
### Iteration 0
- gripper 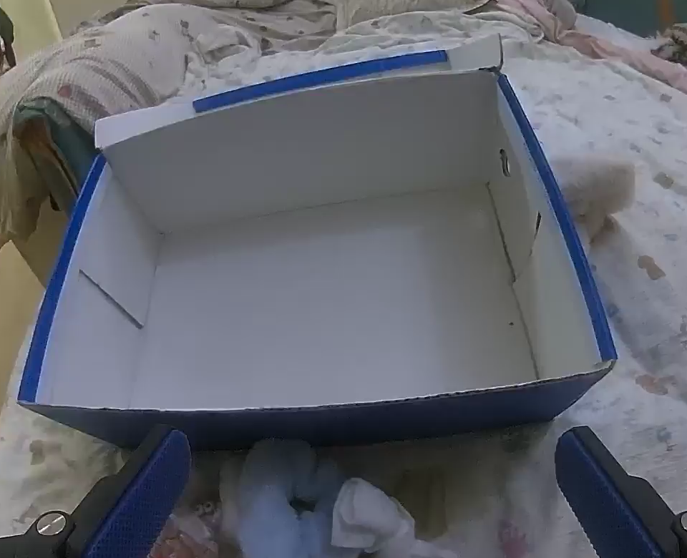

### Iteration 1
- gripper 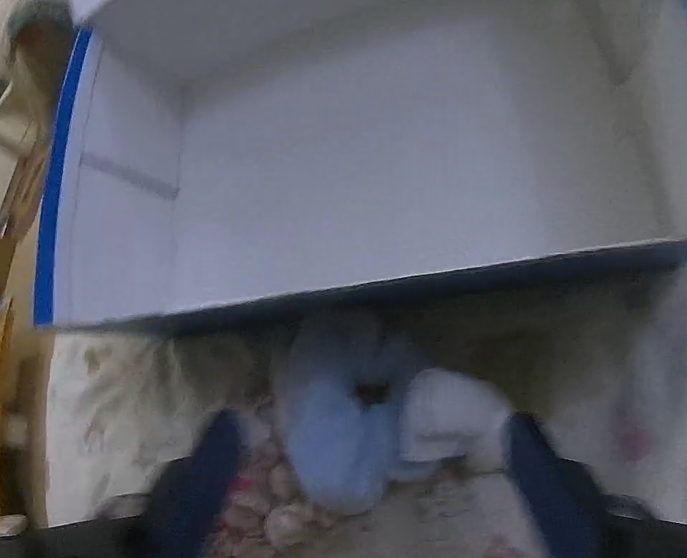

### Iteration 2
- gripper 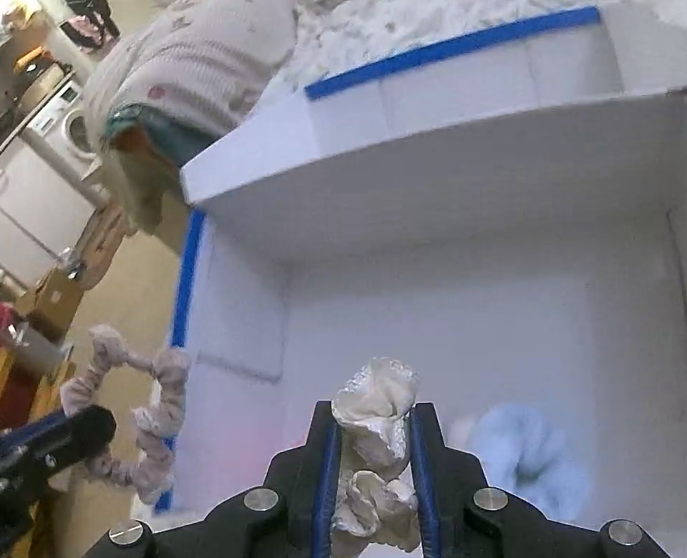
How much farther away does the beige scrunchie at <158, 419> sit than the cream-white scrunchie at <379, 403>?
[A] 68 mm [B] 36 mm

A

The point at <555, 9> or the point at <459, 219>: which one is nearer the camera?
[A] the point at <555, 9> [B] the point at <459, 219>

B

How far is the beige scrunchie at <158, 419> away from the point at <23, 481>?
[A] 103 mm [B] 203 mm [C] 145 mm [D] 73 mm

D

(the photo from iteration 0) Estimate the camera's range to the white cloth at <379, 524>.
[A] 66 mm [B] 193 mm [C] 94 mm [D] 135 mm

B

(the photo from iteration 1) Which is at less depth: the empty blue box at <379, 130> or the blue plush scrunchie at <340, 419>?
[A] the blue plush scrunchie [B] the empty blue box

A

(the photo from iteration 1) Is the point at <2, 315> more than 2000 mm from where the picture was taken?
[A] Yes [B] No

B

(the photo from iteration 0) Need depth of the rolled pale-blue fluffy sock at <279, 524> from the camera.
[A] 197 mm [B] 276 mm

A

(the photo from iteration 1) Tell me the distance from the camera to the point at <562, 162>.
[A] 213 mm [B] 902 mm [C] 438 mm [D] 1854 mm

A

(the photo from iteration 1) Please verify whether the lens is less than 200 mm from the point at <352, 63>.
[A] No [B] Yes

A

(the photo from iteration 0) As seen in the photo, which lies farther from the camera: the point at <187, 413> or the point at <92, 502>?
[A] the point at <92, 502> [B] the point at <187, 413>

B

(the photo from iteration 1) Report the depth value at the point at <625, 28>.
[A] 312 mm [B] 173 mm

B

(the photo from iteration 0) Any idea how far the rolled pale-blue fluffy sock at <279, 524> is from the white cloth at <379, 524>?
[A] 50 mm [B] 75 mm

A

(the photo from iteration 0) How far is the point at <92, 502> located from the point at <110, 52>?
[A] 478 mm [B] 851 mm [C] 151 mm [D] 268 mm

B

